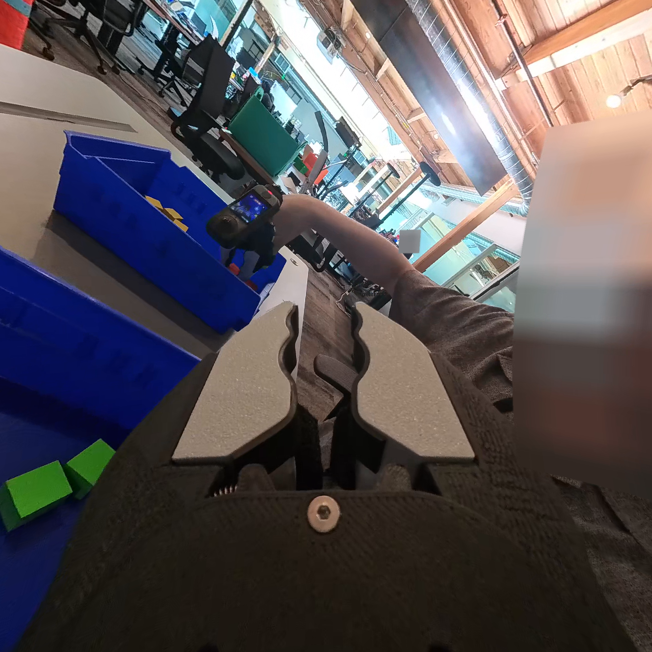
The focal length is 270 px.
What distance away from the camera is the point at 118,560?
0.05 m

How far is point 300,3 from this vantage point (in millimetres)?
4924

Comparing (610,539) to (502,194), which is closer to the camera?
(610,539)

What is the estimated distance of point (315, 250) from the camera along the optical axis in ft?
7.17

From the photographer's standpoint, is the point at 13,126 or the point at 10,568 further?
the point at 13,126

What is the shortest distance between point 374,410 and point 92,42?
4382 millimetres

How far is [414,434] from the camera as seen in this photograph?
6.7 centimetres

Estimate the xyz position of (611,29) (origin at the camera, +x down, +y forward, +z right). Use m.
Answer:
(-2.173, 2.006, 2.093)

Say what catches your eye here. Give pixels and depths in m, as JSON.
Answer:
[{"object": "bench", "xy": [32, 116], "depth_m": 0.441}]

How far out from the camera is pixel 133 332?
214mm

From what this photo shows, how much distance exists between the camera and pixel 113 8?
249.1 cm

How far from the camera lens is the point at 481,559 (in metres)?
0.04

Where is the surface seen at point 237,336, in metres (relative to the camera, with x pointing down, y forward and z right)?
(0.004, 0.102, -0.033)

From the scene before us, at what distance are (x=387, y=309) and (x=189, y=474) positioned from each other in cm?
379.7

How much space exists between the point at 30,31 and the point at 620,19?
4.47 m

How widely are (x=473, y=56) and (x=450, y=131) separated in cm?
81.9

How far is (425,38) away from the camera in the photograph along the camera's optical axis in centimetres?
328.1

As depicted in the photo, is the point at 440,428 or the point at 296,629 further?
the point at 440,428
